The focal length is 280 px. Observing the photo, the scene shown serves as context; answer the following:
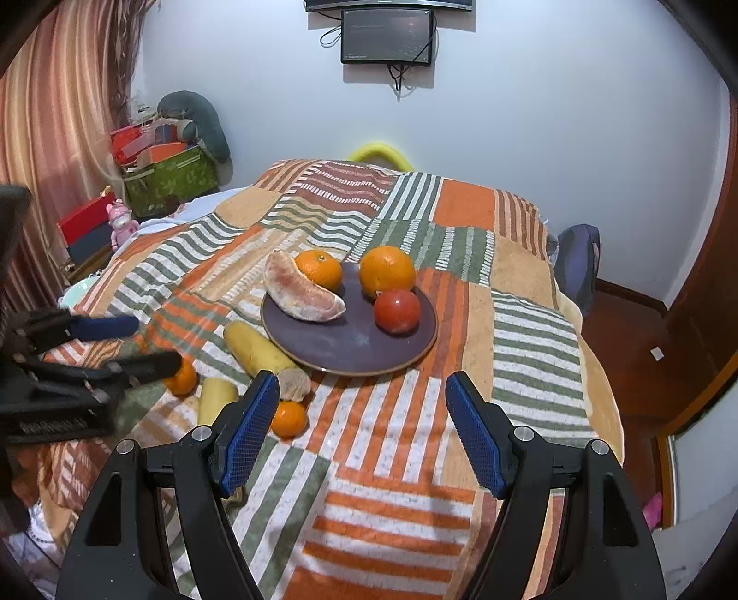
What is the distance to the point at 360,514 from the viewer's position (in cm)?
17.2

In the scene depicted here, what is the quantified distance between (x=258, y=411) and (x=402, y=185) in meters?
0.591

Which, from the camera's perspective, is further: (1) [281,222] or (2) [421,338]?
(1) [281,222]

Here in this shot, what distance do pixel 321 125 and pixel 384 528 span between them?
1488 mm

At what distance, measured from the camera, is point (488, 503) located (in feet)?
0.567

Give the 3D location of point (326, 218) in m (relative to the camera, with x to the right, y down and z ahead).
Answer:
(-0.061, -0.160, 0.500)

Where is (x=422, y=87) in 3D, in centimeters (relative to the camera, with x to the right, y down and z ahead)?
(27.1, -95.6, 96.2)

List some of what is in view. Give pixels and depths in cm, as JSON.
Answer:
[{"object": "patchwork bedspread", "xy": [461, 258], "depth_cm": 40.4}, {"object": "red tomato", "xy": [396, 310], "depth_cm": 28.8}, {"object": "grey cushion", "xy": [198, 120], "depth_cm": 112.9}, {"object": "dark bag", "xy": [579, 262], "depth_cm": 101.4}, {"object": "pomelo wedge", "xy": [301, 296], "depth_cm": 29.9}, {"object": "dark round plate", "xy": [350, 346], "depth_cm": 28.6}]

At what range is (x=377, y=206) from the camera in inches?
20.82

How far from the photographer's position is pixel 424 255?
423 mm

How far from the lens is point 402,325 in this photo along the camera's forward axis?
0.949 feet

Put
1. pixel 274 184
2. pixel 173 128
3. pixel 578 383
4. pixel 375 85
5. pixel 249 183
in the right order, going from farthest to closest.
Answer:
pixel 249 183 > pixel 173 128 > pixel 375 85 > pixel 274 184 > pixel 578 383

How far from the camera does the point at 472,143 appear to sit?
42.24 inches

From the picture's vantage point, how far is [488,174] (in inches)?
45.01

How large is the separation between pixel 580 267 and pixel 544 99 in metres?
0.785

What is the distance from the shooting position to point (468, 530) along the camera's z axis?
156 mm

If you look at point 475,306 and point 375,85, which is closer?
point 475,306

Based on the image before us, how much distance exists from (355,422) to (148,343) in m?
0.257
